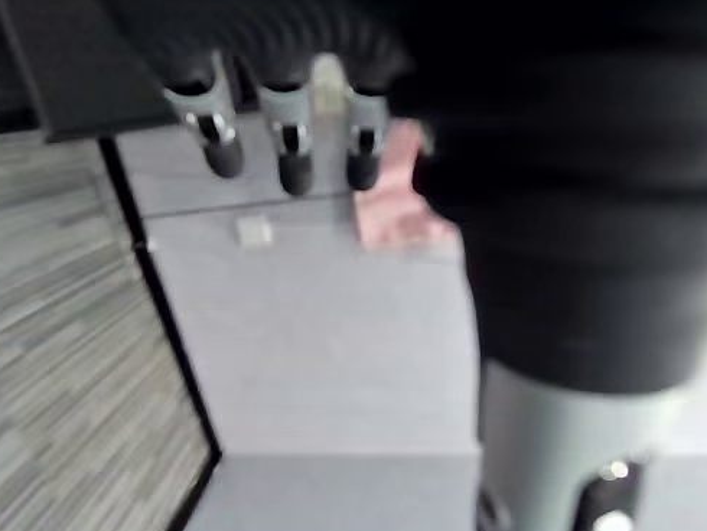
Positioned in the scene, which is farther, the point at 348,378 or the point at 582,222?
the point at 348,378

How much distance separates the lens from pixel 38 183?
2.977ft

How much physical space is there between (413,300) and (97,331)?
2.623 ft

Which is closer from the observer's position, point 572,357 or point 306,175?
point 572,357

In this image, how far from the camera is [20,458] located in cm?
79.0

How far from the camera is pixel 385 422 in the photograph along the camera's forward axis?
138.1cm

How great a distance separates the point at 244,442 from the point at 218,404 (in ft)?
0.550

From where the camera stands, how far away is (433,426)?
1.373 metres

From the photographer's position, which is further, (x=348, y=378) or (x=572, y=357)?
(x=348, y=378)

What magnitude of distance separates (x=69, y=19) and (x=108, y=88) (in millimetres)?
96

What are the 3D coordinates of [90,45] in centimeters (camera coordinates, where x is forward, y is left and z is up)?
(60.6, 36.9, 30.8)

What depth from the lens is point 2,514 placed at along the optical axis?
2.428 ft

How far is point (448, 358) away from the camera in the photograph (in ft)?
4.176

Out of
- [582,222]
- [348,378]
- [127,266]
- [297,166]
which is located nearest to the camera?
[582,222]

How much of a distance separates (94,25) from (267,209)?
0.589 m

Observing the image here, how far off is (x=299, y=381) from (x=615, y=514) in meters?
1.339

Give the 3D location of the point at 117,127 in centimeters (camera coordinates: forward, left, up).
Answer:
(65.2, 35.7, 20.8)

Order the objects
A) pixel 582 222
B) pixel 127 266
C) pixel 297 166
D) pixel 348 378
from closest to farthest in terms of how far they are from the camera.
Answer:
1. pixel 582 222
2. pixel 297 166
3. pixel 127 266
4. pixel 348 378

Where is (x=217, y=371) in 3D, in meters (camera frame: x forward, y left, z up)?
(1.348, 0.430, -0.330)

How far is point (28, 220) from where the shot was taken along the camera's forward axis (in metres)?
0.872

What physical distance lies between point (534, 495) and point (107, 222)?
1231 mm

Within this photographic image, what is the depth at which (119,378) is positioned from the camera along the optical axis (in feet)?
3.501

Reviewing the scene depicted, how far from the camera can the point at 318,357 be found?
4.277 feet
